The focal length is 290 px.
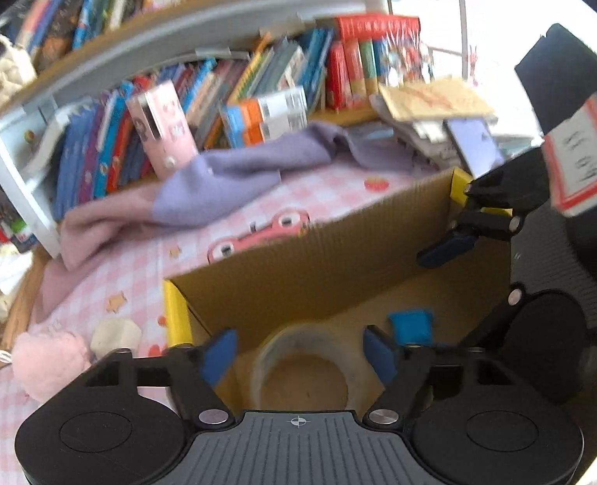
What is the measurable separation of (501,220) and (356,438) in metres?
0.13

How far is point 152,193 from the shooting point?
38.6 centimetres

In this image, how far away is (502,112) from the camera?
0.38 metres

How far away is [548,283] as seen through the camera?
0.280 feet

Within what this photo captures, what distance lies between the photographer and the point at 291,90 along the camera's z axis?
471 mm

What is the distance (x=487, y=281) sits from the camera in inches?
8.14

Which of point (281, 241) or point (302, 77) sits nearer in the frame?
point (281, 241)

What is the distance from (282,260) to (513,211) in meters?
0.15

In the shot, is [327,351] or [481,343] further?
[327,351]

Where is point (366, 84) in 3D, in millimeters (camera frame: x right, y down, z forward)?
(158, -375, 599)

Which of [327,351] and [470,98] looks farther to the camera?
[470,98]

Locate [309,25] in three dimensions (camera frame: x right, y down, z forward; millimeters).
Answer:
(23, -466, 493)

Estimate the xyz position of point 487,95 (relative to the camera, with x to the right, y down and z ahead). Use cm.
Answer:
(38.0, -30.8, 44.3)

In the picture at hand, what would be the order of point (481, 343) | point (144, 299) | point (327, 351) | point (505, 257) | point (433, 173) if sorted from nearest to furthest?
point (481, 343) < point (505, 257) < point (327, 351) < point (144, 299) < point (433, 173)

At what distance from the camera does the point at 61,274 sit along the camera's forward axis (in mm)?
354

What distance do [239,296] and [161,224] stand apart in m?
0.27

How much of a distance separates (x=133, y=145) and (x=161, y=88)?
0.14m

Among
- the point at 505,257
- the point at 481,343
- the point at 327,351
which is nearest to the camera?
the point at 481,343

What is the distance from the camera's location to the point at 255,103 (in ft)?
1.46

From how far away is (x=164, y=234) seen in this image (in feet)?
1.36

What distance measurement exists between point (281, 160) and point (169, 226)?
198mm

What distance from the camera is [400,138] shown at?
49.9 centimetres

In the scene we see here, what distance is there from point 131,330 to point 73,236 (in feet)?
0.75
